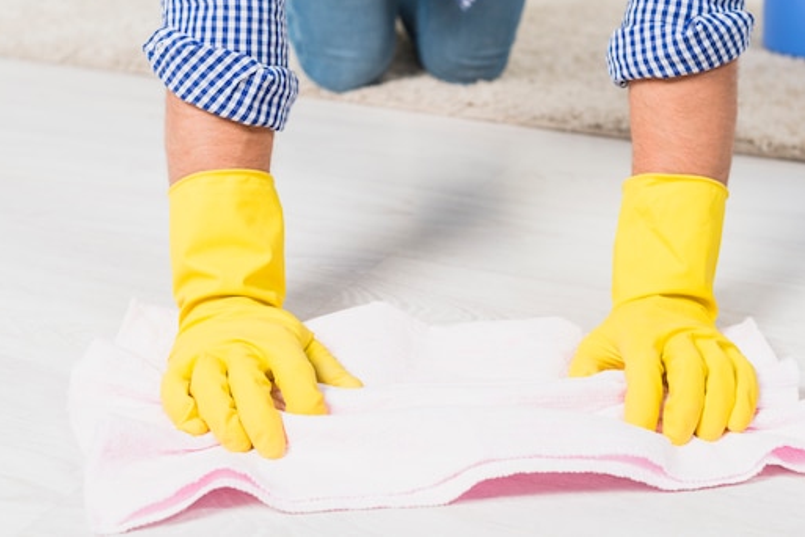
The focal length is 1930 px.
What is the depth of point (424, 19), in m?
2.819
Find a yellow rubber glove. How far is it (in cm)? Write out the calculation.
Location: (237, 317)
Edge pixels: (218, 170), (259, 452)
Size in pixels = sqrt((259 - 218)^2 + (452 - 170)^2) = 285 px
Real size ≈ 25.3 cm
Depth = focal length * real size / size in pixels = 1930 * 25.3 / 285 = 171.3 cm
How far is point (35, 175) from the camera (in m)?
2.320
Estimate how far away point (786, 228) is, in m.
2.208
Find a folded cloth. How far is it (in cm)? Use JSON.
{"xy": [415, 423], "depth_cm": 160.2}
